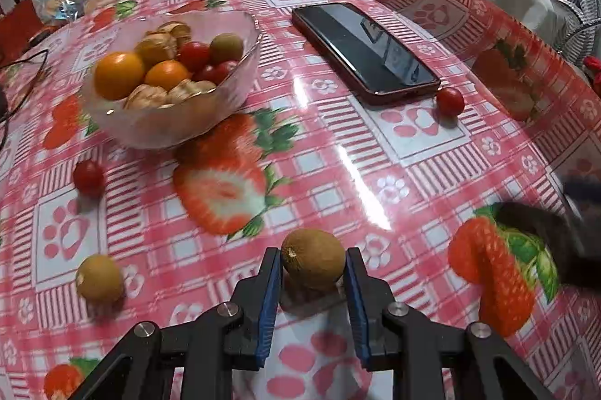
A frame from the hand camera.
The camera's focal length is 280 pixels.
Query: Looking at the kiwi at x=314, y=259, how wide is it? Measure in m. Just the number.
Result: 0.024
